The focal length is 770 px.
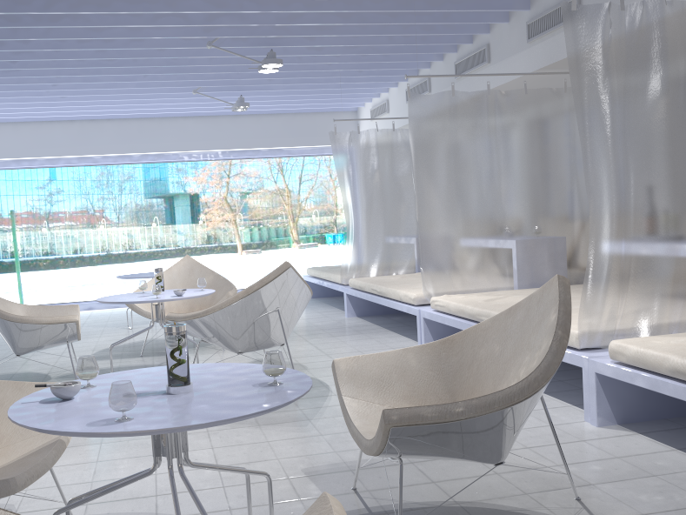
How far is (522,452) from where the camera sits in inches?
123

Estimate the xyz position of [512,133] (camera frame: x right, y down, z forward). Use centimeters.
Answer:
(124, -91, 573)

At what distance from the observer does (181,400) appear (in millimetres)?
2001

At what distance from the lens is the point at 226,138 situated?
10.2 meters

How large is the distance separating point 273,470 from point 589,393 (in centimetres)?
147

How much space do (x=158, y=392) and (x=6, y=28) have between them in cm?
450

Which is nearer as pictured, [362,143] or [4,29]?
[4,29]

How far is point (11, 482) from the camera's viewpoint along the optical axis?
2.12 metres

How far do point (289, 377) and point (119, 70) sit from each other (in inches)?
223

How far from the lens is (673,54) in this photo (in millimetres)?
3490

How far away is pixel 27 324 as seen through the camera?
190 inches

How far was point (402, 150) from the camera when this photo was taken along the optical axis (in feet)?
25.8

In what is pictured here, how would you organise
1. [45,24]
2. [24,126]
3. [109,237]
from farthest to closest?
[109,237], [24,126], [45,24]

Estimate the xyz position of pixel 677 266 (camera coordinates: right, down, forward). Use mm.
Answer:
(1511, 42, 3553)

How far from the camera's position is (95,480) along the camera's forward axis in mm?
3037

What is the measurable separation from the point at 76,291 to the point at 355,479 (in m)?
9.60

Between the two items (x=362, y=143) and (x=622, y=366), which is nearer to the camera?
(x=622, y=366)

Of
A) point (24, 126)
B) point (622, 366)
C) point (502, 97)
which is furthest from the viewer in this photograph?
point (24, 126)

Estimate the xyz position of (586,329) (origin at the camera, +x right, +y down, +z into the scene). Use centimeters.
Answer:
(110, 32, 352)

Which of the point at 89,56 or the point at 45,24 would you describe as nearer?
the point at 45,24

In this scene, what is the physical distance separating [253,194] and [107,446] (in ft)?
28.8

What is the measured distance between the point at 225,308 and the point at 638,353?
2276 millimetres

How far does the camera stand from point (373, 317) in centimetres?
766
